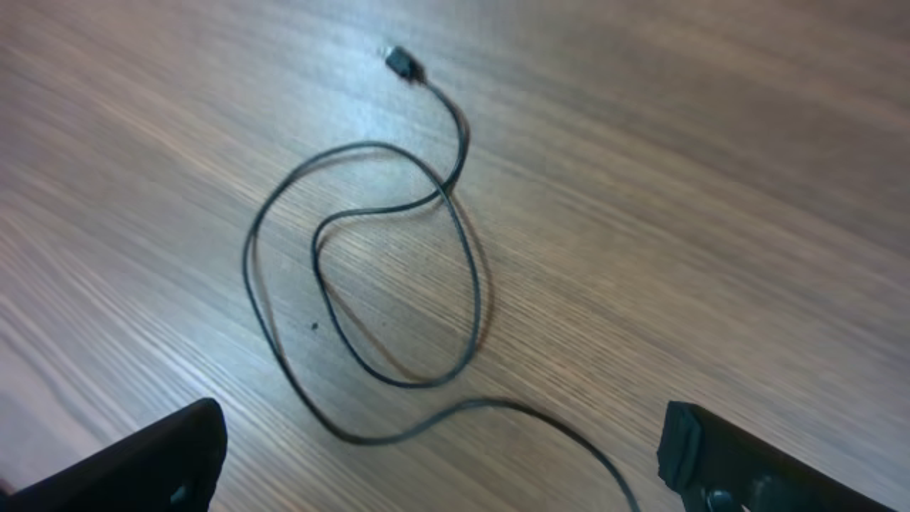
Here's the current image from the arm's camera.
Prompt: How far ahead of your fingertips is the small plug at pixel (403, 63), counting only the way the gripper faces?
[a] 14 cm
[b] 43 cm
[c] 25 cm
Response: c

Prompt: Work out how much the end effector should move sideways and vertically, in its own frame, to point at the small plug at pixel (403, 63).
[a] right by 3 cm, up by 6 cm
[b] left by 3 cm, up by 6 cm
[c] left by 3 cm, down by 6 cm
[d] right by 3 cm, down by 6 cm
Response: b

